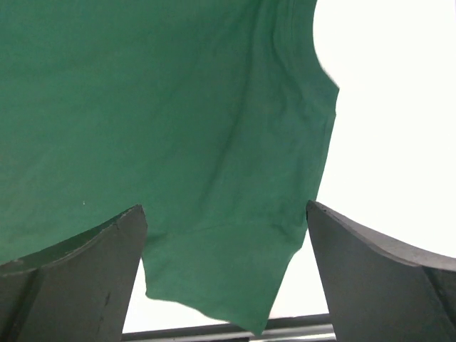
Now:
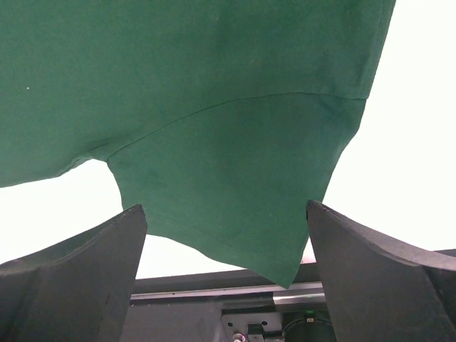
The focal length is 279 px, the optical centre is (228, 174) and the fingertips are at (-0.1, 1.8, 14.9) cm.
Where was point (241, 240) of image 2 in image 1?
[228, 303]
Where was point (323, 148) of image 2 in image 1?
[281, 254]
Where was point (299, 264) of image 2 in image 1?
[267, 319]
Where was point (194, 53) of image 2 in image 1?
[204, 196]
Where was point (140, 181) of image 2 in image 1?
[160, 265]
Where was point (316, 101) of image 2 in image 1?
[279, 229]
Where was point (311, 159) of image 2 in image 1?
[274, 258]
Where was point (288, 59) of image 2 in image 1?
[263, 205]
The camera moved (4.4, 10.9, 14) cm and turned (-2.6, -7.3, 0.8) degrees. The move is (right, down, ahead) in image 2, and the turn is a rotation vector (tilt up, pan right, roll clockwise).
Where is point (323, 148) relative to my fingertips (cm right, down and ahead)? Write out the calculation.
In image 1: (281, 254)
Lens distortion: small
Corrected for the turn = (281, 254) rotated by (2.6, 7.3, -0.8) degrees = (319, 242)
Parallax in y = 242 - 148 = 94 px
Pixels from centre = 242 - 174 = 68 px
Depth = (focal length * move down - pixels from centre * move ahead) / parallax = (279 * 10.9 - 68 * 14) / 94 = (3041.1 - 952) / 94 = 2089.1 / 94 = 22.2 cm
Right of the camera = (x - centre x) * depth / focal length = (323 - 228) * 22.2 / 279 = 7.6 cm
Down from the camera = (y - centre y) * depth / focal length = (148 - 174) * 22.2 / 279 = -2.1 cm
From the fingertips = (right, down, depth) - fingertips = (7.6, -2.1, 22.2) - (-0.1, 1.8, 14.9) = (7.7, -3.9, 7.3) cm
Would the fingertips close on that exact spot? no
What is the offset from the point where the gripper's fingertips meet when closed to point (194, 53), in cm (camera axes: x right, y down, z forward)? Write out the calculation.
In image 1: (204, 196)
Lens distortion: small
Corrected for the turn = (204, 196) rotated by (2.6, 7.3, -0.8) degrees = (240, 183)
Parallax in y = 183 - 53 = 130 px
Pixels from centre = 183 - 174 = 9 px
Depth = (focal length * move down - pixels from centre * move ahead) / parallax = (279 * 10.9 - 9 * 14) / 130 = (3041.1 - 126) / 130 = 2915.1 / 130 = 22.4 cm
Right of the camera = (x - centre x) * depth / focal length = (194 - 228) * 22.4 / 279 = -2.7 cm
Down from the camera = (y - centre y) * depth / focal length = (53 - 174) * 22.4 / 279 = -9.7 cm
From the fingertips = (right, down, depth) - fingertips = (-2.7, -9.7, 22.4) - (-0.1, 1.8, 14.9) = (-2.6, -11.5, 7.5) cm
Would the fingertips close on that exact spot? no
